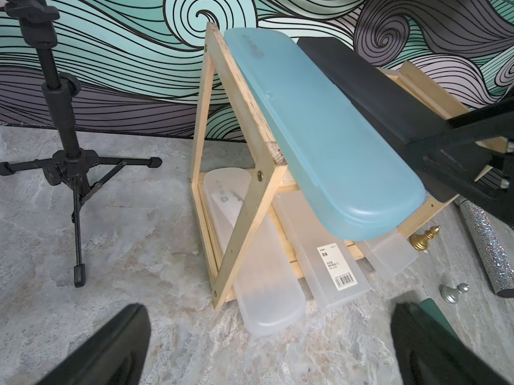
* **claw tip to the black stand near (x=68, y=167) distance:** 29 cm
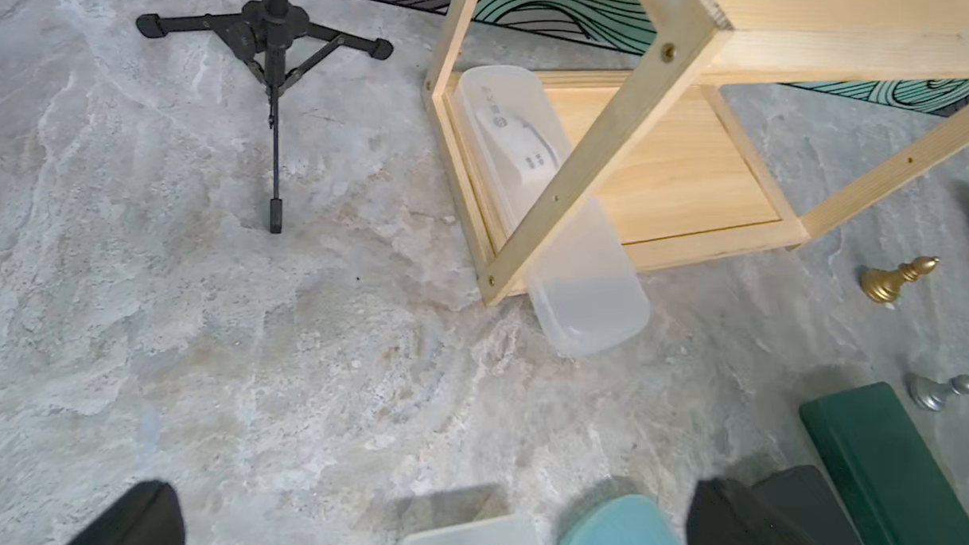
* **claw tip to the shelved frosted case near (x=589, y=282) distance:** 27 cm
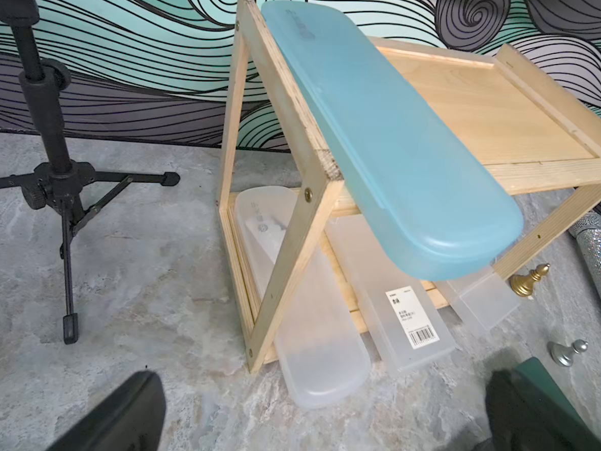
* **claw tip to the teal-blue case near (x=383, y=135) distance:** 12 cm
